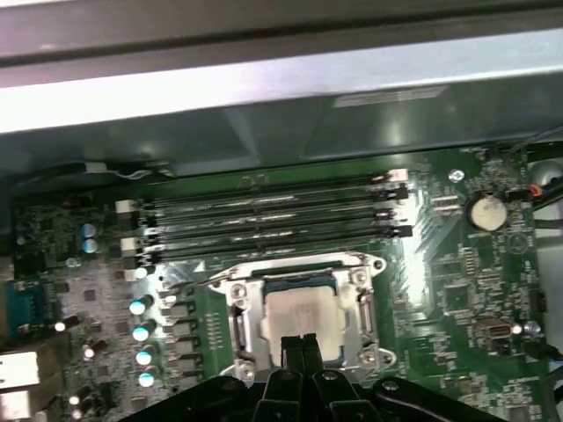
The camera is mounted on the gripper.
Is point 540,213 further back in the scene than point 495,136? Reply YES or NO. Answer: YES
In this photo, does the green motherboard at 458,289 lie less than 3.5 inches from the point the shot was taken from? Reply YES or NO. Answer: NO
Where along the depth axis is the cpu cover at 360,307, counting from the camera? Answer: about 7.8 inches
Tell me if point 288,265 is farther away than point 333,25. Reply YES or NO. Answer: YES
